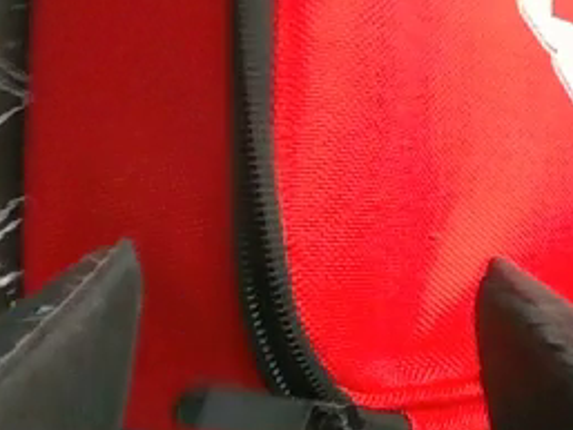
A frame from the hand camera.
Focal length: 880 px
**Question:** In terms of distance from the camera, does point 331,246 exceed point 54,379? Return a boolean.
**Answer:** true

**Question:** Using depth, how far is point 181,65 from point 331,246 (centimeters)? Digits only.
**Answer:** 4.9

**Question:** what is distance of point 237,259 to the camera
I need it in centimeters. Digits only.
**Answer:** 16.7

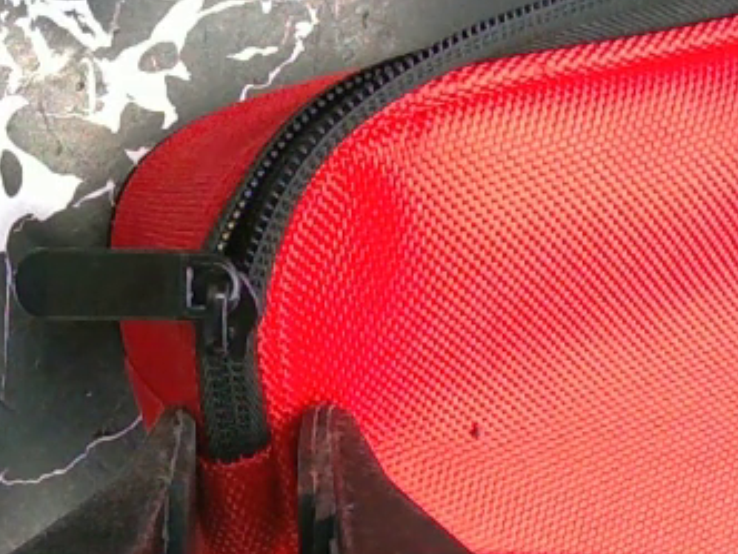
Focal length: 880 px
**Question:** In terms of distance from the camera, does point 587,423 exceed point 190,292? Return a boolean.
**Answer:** true

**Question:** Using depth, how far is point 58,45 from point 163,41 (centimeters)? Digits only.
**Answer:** 2.4

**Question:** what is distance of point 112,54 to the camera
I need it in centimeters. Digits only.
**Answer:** 19.8

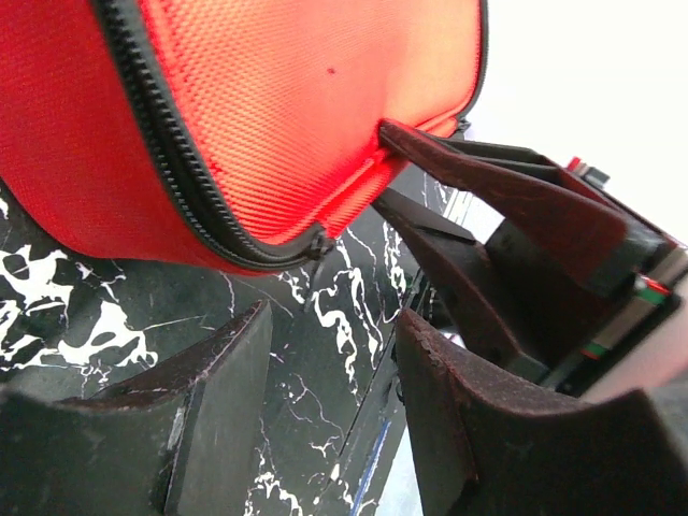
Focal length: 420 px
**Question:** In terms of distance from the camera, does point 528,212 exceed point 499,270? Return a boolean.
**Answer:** false

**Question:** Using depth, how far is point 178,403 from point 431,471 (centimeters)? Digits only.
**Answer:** 5.6

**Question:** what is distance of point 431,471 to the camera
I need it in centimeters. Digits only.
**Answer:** 9.0

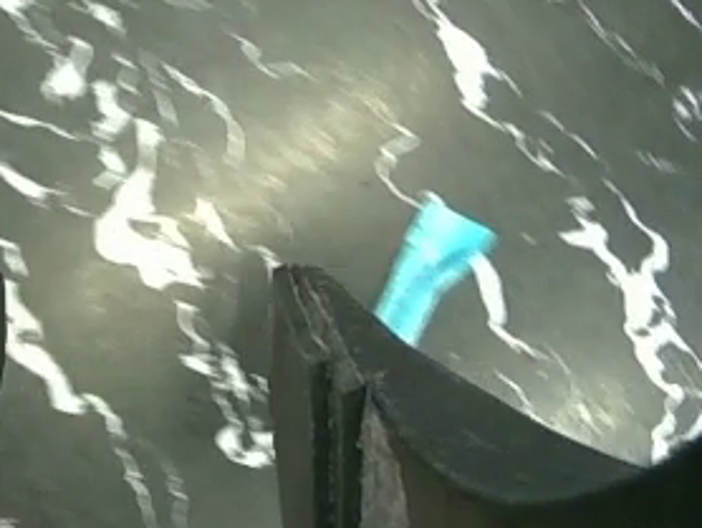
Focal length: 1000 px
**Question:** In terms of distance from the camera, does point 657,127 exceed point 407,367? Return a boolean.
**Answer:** true

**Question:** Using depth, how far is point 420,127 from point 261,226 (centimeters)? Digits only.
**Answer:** 6.3

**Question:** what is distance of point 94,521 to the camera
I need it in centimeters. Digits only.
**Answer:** 33.8

